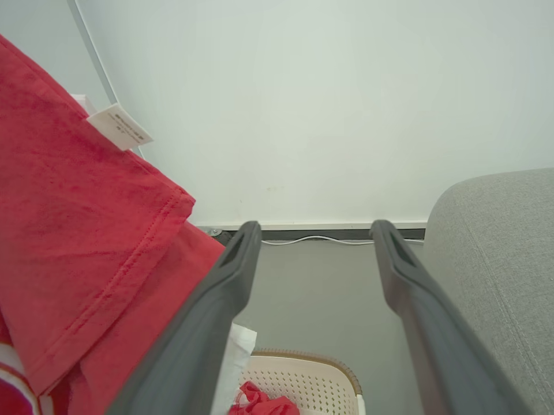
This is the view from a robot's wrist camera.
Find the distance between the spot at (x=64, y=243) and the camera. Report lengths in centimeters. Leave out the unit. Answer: 16.2
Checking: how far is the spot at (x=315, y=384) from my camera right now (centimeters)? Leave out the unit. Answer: 46.7
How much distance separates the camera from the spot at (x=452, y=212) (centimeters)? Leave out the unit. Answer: 42.8
